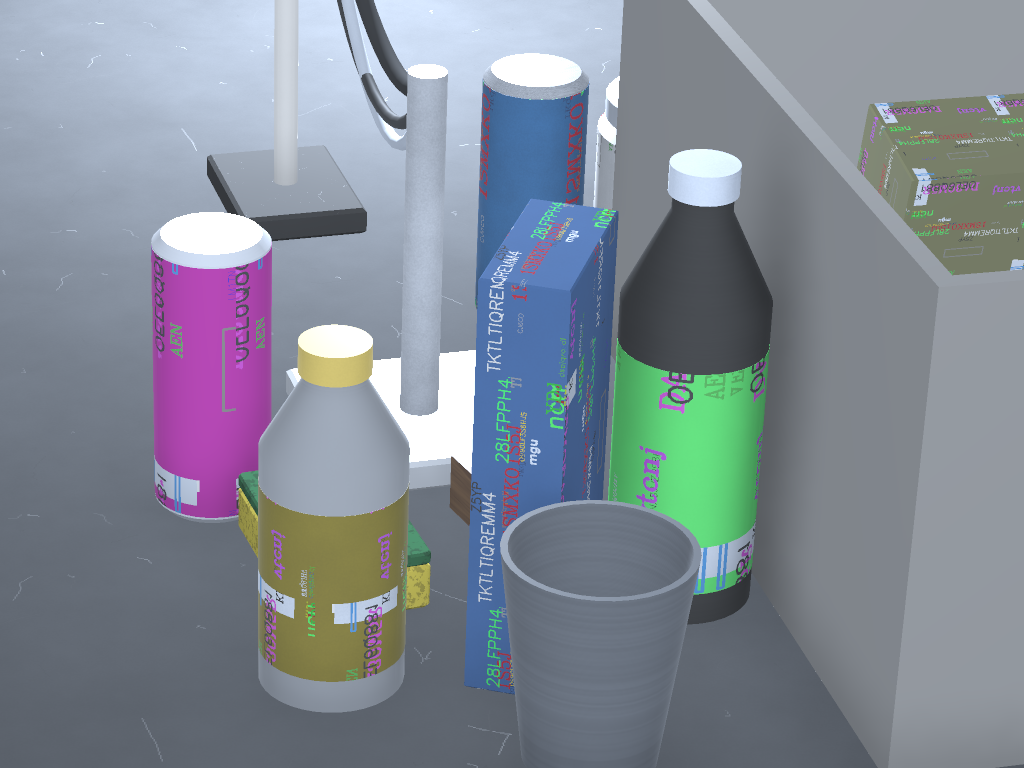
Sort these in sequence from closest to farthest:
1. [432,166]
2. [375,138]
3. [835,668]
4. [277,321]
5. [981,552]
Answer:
[981,552] → [835,668] → [432,166] → [277,321] → [375,138]

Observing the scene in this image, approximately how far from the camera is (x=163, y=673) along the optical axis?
1369 millimetres

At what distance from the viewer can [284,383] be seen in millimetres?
1608

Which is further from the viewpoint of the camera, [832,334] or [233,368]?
[233,368]

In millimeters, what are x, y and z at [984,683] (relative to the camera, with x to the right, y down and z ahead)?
(189, 120, 1307)

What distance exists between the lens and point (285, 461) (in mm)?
1303

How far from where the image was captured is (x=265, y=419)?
1473 mm

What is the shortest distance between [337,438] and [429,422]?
249mm

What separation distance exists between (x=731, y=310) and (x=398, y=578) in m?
0.18

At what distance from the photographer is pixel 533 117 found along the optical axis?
1.61m

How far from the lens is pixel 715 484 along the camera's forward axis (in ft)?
4.56

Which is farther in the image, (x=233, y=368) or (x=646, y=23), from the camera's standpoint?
(x=646, y=23)

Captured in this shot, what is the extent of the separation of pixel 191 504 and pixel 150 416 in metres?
0.11

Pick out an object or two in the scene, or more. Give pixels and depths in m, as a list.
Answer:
- can (209, 360): 1.441 m
- bottle (332, 533): 1.308 m

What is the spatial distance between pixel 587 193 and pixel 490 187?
0.643ft

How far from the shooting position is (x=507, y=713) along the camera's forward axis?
1.35m

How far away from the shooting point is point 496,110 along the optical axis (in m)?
1.62

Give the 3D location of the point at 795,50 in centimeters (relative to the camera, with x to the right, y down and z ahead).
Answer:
(13.9, -16.3, 160.1)
